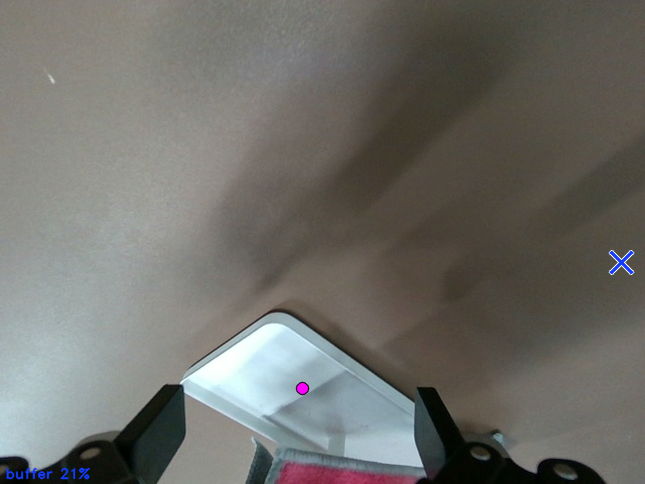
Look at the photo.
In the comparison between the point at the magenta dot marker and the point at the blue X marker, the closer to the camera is the point at the blue X marker.
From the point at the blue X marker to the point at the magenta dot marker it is 18.7 cm.
